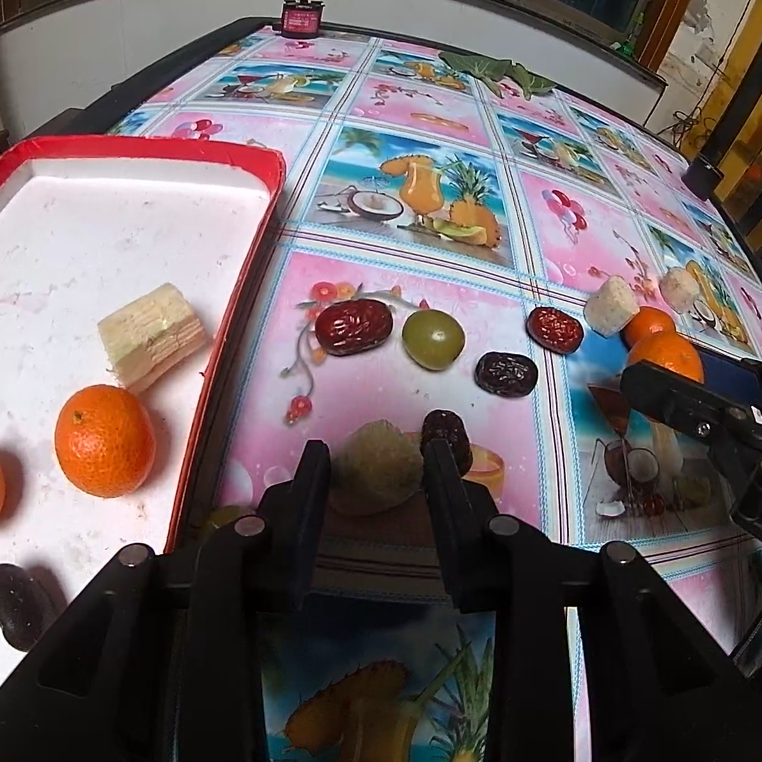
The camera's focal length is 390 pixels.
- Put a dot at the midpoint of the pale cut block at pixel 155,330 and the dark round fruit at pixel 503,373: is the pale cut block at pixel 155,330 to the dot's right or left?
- Left.
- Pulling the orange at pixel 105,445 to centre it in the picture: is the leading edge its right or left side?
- Right.
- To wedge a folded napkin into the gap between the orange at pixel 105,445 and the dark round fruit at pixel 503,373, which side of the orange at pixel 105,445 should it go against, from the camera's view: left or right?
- Right.
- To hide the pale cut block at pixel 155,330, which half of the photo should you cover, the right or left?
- Left.
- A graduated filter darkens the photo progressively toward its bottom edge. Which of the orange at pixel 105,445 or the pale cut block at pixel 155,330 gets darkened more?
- The orange.
